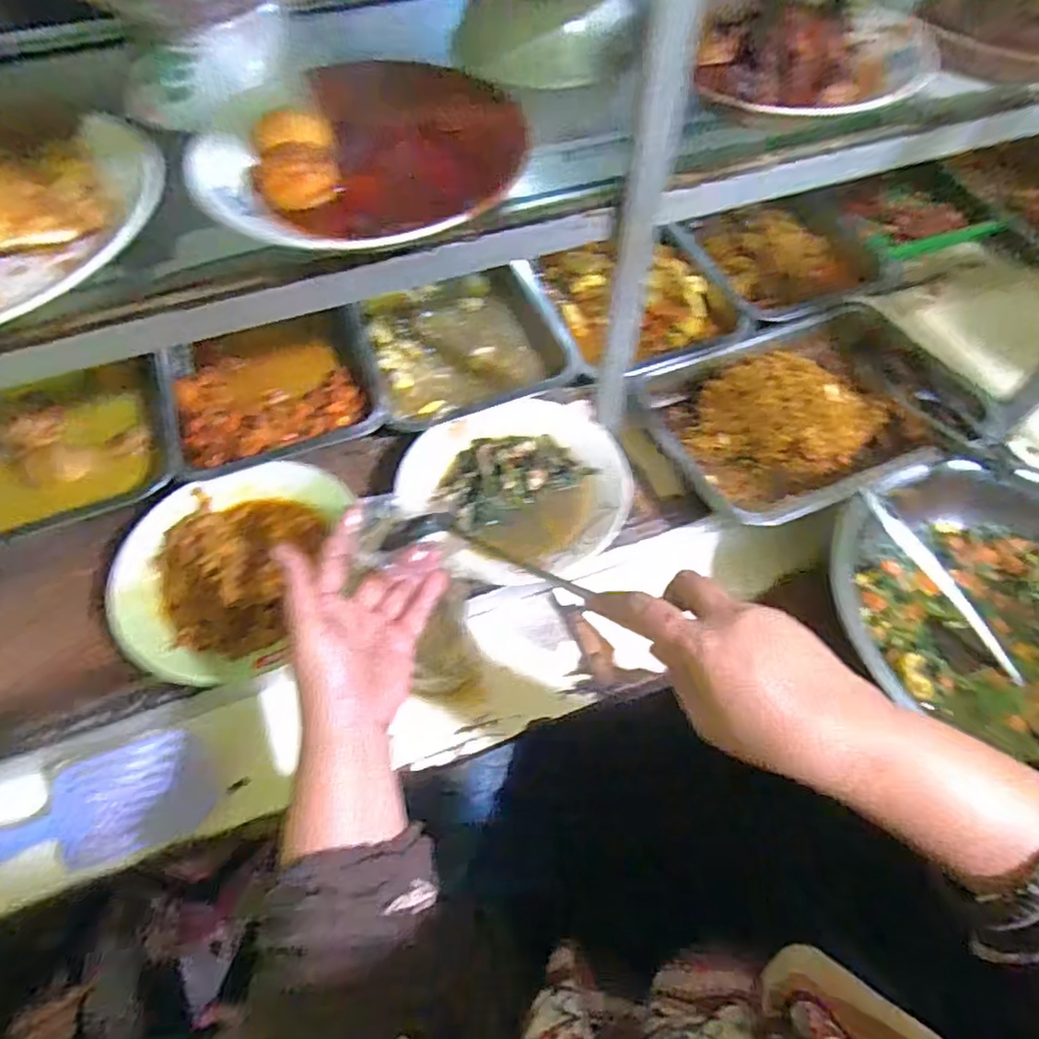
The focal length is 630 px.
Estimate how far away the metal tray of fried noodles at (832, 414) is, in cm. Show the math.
Edge pixels: (672, 464), (948, 366)
Real size ~ 28.5 cm
Size in pixels = sqrt((948 - 672)**2 + (464 - 366)**2) = 293 px
Distance = focal length * real size / size in pixels = 630 * 28.5 / 293 = 61.3 cm
